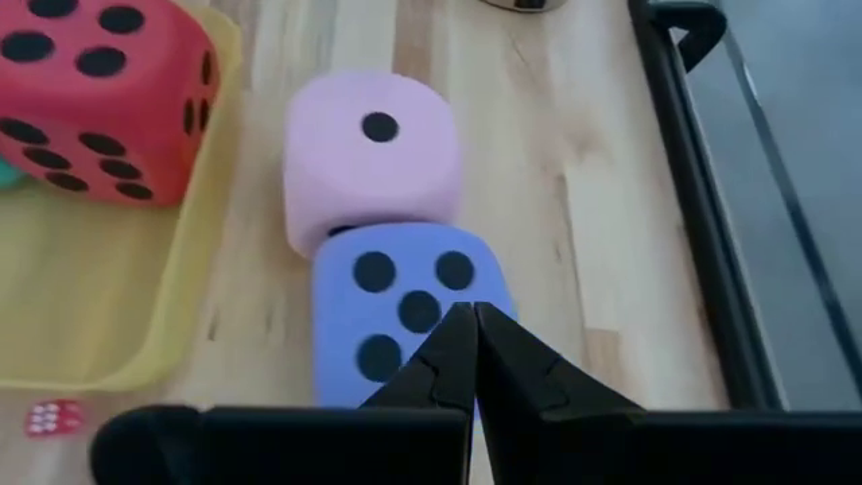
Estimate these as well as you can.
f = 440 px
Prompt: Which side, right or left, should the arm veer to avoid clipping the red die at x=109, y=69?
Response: right

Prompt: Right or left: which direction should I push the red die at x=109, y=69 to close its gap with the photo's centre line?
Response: right

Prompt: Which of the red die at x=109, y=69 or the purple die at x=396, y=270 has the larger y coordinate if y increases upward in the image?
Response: the red die

